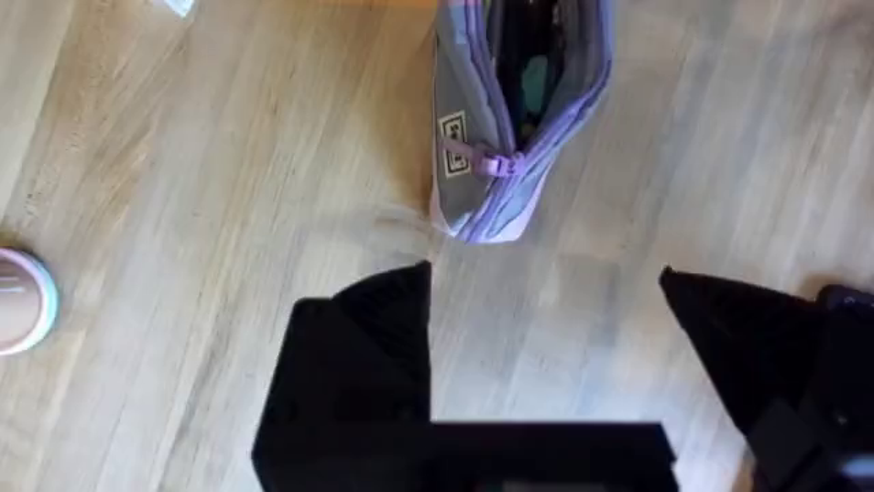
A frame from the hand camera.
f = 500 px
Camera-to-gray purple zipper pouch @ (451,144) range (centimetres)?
roughly 32.6 cm
